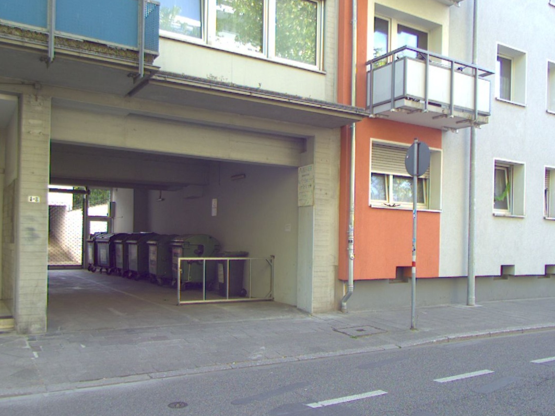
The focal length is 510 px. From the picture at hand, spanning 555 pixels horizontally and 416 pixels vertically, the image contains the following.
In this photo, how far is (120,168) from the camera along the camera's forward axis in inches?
521

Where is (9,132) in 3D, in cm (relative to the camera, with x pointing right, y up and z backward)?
(-425, 114, -803)

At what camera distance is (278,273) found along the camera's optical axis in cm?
1131

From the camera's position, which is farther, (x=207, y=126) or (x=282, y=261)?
(x=282, y=261)

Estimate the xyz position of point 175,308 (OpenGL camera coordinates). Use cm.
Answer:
(-192, -181, -951)

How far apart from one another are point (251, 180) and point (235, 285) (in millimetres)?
2459

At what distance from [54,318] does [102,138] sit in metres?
2.91

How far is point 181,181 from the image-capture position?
15.0 meters

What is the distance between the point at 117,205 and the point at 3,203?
11084 mm

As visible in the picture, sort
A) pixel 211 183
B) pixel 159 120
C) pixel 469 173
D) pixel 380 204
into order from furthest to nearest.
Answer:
pixel 211 183
pixel 469 173
pixel 380 204
pixel 159 120

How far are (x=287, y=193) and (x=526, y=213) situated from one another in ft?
22.1

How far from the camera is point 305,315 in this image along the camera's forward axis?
9.41m

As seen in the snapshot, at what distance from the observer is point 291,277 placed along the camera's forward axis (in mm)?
10878

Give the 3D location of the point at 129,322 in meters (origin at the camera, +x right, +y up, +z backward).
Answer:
(-2.37, -1.76, -8.04)

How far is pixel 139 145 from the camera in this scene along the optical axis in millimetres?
8832

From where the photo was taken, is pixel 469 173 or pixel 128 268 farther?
pixel 128 268

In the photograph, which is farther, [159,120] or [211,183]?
[211,183]

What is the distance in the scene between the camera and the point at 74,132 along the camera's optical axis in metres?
8.26

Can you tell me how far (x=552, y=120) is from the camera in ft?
47.3

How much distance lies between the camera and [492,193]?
13516mm

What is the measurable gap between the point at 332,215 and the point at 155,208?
9.45 m

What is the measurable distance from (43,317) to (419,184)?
8.43 metres

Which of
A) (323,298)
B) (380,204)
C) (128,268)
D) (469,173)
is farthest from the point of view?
(128,268)
